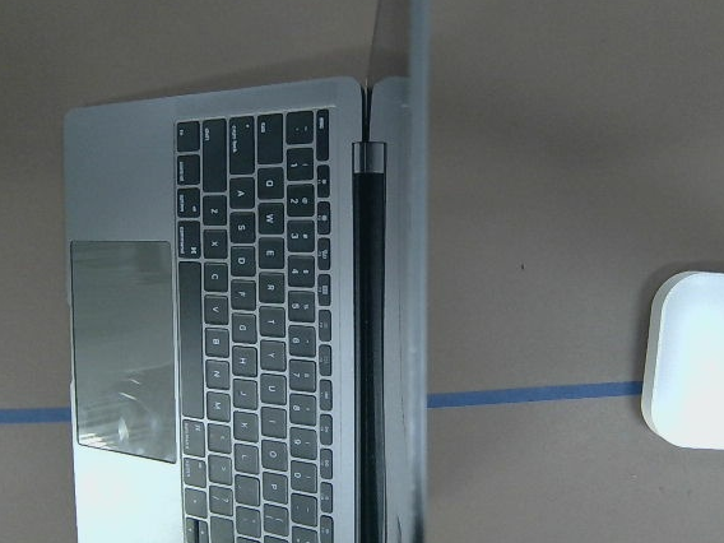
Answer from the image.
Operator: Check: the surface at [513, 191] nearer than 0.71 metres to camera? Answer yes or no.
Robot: Yes
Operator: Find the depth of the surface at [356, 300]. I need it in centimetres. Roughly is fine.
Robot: 34 centimetres
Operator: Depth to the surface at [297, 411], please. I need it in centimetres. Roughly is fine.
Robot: 38 centimetres
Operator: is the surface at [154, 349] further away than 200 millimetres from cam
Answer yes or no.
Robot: Yes
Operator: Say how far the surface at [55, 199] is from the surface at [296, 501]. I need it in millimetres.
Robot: 255 millimetres
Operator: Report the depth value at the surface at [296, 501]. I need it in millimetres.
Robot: 385 millimetres
